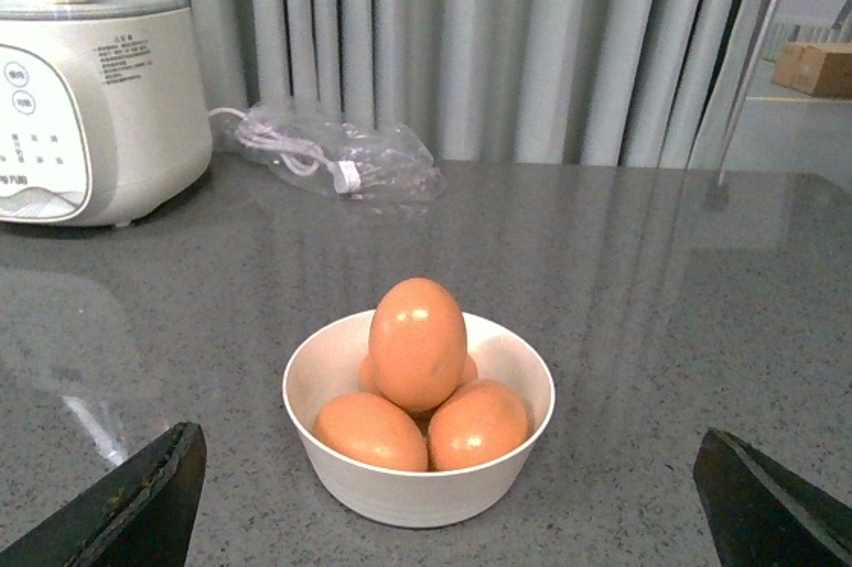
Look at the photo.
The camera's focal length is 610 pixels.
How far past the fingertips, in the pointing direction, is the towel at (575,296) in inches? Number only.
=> not in frame
